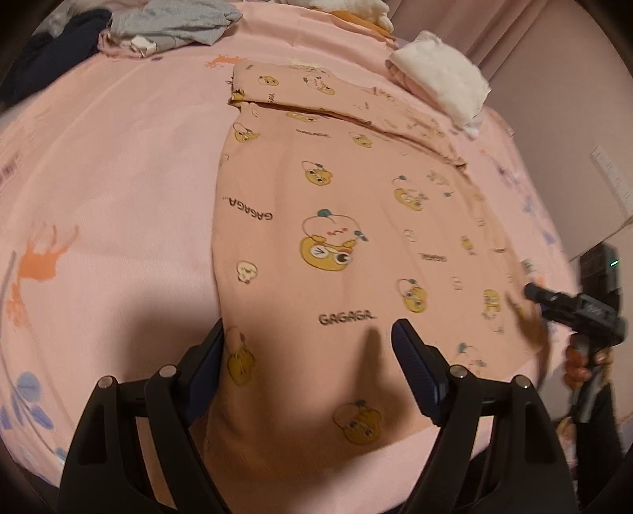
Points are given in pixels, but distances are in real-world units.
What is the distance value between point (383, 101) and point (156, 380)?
0.452m

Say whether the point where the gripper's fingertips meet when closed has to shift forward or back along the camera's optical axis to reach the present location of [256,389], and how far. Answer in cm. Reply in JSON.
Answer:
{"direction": "back", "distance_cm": 3.1}

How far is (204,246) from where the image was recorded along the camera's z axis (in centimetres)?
12.5

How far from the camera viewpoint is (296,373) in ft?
0.360

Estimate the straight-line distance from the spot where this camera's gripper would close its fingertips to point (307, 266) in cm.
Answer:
3.2

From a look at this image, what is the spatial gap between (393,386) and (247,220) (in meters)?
0.131

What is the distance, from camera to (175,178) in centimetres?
13.8

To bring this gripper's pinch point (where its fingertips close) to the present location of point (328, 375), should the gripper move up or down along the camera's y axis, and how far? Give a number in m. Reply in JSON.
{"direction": "down", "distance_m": 0.025}

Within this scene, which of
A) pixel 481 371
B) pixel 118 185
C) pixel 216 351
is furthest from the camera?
pixel 481 371

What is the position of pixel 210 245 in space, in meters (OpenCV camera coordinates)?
(-0.060, -0.007, 0.127)

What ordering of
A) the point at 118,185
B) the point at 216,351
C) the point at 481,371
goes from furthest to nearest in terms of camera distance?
the point at 481,371
the point at 118,185
the point at 216,351

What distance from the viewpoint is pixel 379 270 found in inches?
6.23

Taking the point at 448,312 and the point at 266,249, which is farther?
the point at 448,312

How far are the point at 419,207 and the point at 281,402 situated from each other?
0.199m

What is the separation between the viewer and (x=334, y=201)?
0.568 ft

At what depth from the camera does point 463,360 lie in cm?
14.8

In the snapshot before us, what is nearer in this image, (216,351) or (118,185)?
(216,351)

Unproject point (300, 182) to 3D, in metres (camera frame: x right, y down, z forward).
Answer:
(-0.012, -0.055, 0.170)

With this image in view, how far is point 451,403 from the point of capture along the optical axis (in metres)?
0.061

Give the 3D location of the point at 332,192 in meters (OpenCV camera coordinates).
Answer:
(0.011, -0.050, 0.177)

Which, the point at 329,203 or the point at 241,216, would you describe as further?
the point at 329,203

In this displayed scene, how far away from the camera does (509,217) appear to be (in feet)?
1.078

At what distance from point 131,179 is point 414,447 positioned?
10.06 inches

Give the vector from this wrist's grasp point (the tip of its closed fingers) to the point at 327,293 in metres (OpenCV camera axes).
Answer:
(0.006, -0.015, 0.006)

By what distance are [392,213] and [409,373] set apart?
0.446ft

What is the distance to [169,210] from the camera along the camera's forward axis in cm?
12.6

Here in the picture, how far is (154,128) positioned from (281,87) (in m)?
0.155
